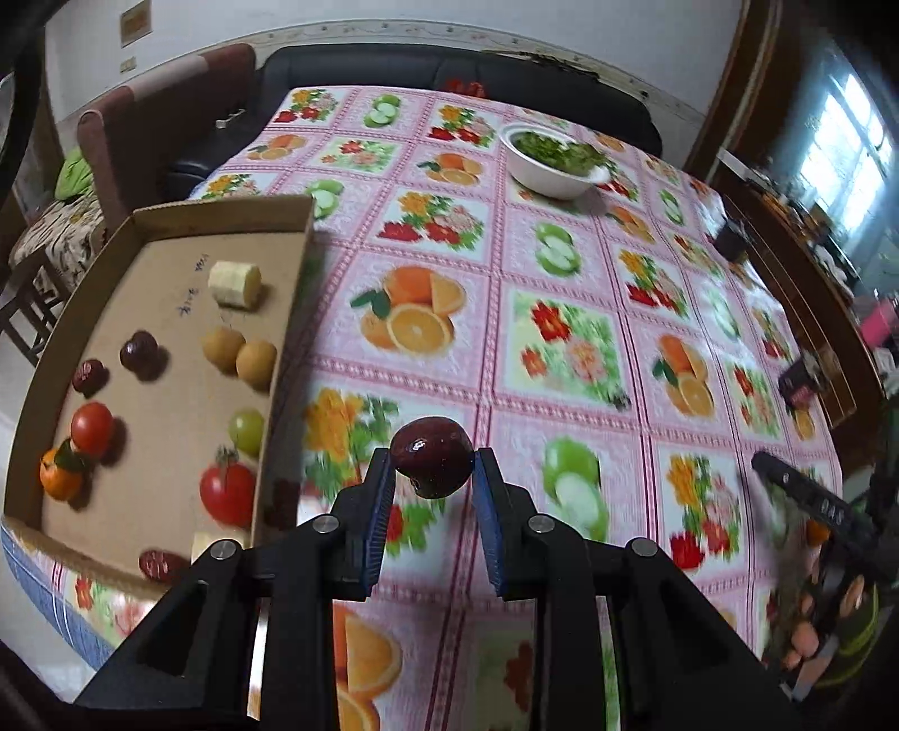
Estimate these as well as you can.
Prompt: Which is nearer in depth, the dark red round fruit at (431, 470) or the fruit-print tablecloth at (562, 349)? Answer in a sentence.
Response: The dark red round fruit sits closer.

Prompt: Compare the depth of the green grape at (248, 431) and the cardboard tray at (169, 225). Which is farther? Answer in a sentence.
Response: It would be the cardboard tray.

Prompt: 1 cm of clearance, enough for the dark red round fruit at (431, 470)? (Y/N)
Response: N

